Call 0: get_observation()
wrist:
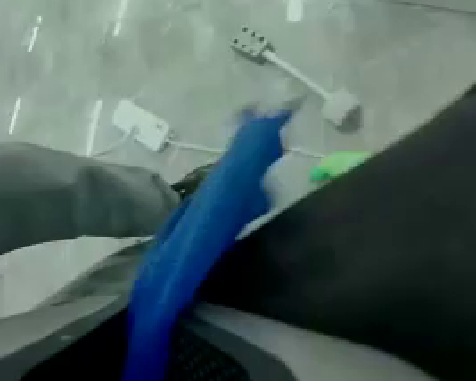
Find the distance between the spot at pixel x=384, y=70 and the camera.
63.6 cm
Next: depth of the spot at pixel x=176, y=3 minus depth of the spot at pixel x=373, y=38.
13.2 cm
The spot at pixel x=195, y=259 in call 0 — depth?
9.2 cm
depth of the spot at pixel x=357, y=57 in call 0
65.1 cm
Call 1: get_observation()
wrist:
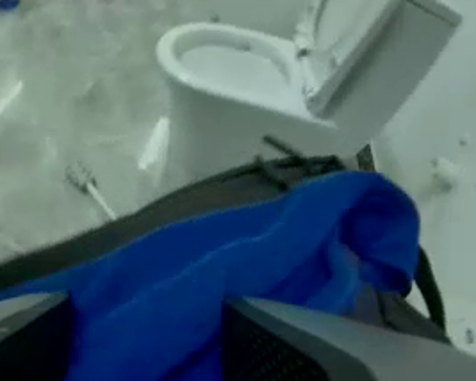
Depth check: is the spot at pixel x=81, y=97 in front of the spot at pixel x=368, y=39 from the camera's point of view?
no
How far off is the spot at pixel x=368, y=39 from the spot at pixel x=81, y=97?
103.0 cm
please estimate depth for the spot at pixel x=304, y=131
65.6 cm
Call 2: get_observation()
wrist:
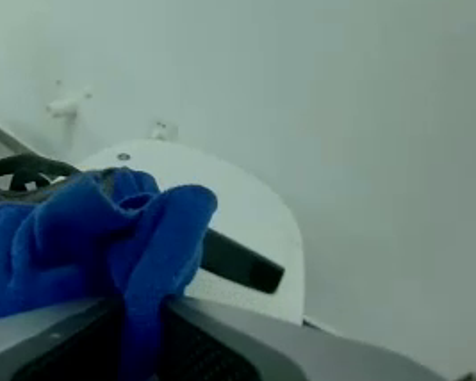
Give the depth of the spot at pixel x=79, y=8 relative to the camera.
55.0 cm
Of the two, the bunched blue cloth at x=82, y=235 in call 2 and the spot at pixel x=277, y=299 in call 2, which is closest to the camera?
the bunched blue cloth at x=82, y=235 in call 2
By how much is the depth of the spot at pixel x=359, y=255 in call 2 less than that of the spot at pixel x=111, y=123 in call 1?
29.4 cm
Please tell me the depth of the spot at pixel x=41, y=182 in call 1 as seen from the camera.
71.8 cm
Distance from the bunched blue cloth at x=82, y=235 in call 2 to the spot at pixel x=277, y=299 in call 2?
27.3 cm
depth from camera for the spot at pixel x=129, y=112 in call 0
79.5 cm
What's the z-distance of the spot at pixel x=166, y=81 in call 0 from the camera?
77.5 cm
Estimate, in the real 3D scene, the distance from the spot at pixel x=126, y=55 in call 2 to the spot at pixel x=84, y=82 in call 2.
17.9 cm
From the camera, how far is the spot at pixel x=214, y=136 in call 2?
62.1 cm
